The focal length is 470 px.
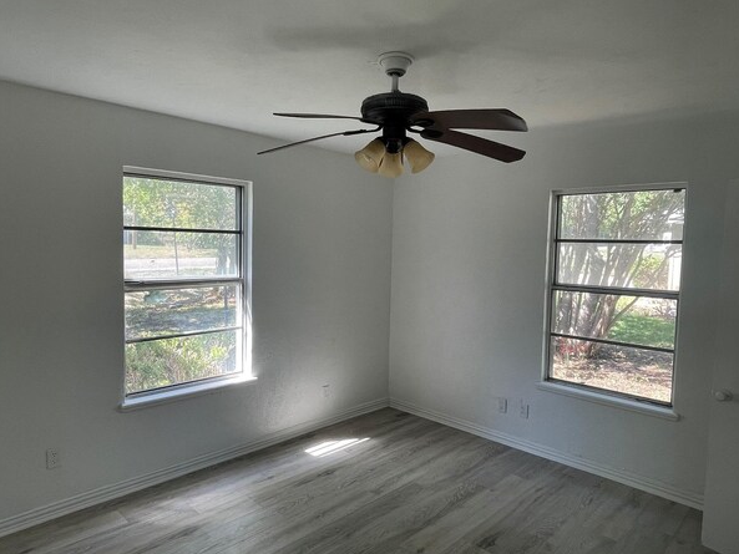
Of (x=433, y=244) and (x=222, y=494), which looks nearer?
(x=222, y=494)

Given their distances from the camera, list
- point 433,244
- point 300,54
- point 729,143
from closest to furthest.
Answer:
1. point 300,54
2. point 729,143
3. point 433,244

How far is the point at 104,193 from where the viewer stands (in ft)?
9.26

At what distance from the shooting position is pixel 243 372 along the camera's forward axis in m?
3.66

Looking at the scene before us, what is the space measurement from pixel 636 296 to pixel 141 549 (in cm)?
335

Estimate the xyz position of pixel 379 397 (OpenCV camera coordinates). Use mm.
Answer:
(100, 1195, 4681)

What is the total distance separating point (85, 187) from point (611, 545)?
3563 millimetres

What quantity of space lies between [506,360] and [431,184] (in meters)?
1.65

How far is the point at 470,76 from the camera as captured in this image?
2251 millimetres

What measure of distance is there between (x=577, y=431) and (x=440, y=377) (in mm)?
1237

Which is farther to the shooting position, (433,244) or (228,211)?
(433,244)

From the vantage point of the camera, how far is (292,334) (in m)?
3.87

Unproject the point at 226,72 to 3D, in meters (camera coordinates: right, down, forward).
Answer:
(-0.68, -0.97, 2.26)

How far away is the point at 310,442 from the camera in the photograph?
385 cm

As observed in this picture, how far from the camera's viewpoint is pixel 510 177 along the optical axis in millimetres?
3703

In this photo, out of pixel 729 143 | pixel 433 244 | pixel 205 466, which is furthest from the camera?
pixel 433 244

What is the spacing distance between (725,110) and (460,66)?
1736 millimetres

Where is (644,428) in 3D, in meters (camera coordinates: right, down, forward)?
(1.83, 1.01, 3.12)

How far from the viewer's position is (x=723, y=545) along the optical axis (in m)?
2.49

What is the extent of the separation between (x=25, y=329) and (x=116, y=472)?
1050 millimetres

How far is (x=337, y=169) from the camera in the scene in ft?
13.4

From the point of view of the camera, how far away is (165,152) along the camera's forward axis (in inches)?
121
